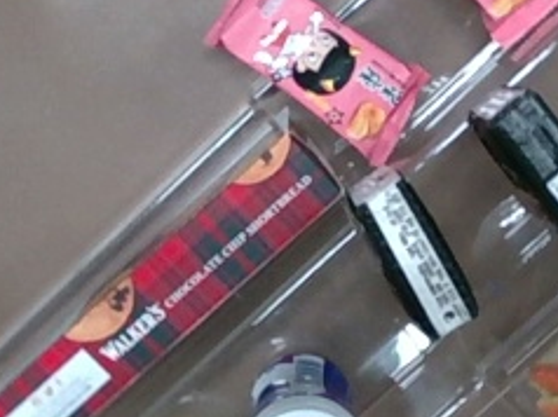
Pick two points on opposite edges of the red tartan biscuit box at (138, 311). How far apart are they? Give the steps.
True size: about 4.3 cm
Edge pixels: (111, 283), (172, 347)
Size in the image = sqrt((172 - 111)^2 + (347 - 283)^2) = 88 px
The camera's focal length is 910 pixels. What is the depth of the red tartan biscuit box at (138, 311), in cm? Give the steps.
Depth = focal length * true size / size in the image = 910 * 4.3 / 88 = 44.5 cm
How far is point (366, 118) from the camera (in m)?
0.480
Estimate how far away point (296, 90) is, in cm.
47.7
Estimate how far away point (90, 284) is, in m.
0.545
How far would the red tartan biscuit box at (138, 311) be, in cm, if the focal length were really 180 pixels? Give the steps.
Depth = focal length * true size / size in the image = 180 * 4.3 / 88 = 8.8 cm
